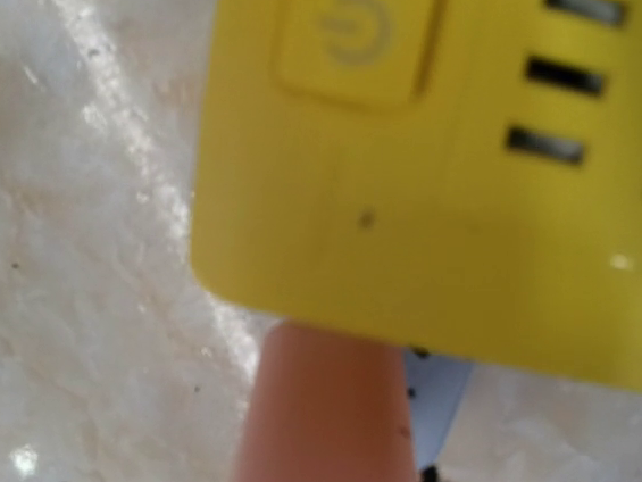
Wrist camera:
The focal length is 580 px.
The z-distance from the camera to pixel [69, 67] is 138 millimeters.
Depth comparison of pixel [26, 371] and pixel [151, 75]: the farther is pixel [26, 371].
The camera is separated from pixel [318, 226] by 54 millimeters.
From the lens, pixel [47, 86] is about 140 millimeters away.
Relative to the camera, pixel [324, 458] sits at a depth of 73 millimeters.
